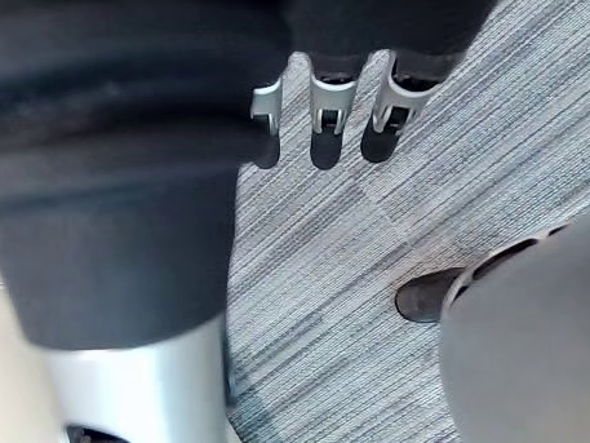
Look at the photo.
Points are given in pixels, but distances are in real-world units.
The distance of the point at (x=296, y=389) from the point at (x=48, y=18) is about 64.5 centimeters.
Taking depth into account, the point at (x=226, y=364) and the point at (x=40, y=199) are 3.6 centimeters apart.
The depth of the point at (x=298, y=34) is 6.8 centimeters.
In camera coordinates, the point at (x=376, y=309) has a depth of 59.8 centimeters.
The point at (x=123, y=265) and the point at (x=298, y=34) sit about 4.8 centimeters from each other.
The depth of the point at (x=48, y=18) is 4.0 centimeters.
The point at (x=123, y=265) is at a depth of 4.7 centimeters.
